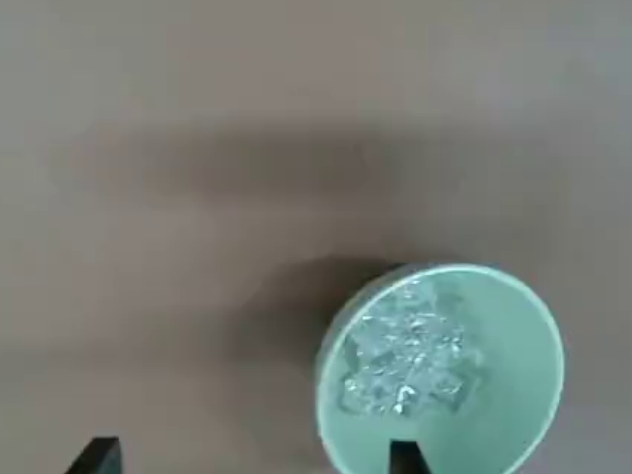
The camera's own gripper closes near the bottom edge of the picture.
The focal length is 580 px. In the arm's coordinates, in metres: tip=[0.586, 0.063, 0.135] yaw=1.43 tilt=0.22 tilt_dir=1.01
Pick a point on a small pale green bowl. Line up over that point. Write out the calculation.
Small pale green bowl: pixel (475, 445)
Going straight down, the gripper lands at: (220, 317)
Error right in the picture ≈ 0.113 m
Error up in the picture ≈ -0.055 m
Picture right, in the arm's axes = (cos(yaw), sin(yaw)) = (cos(1.43), sin(1.43)) = (0.140, 0.990)
Picture up, in the arm's axes = (-sin(yaw), cos(yaw)) = (-0.990, 0.140)
Move = error right × picture right + error up × picture up = 0.113 × (0.140, 0.990) + (-0.055) × (-0.990, 0.140) = (0.070, 0.104) m
Goal = tip + move = (0.586, 0.063) + (0.070, 0.104) = (0.656, 0.167) m
Distance to move = √(0.070² + 0.104²) = 0.125 m
Lined up before the move (within 0.02 m)? 0.125 ≥ 0.02, so no
